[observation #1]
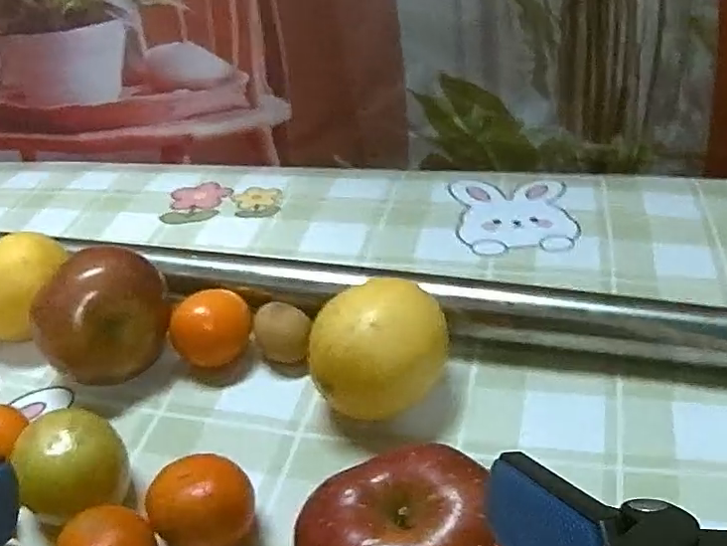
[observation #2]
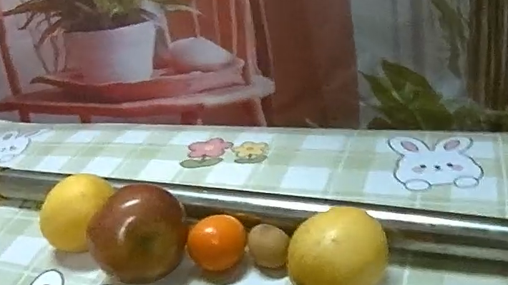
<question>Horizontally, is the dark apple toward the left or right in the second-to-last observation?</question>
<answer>left</answer>
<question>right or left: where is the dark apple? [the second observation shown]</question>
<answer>left</answer>
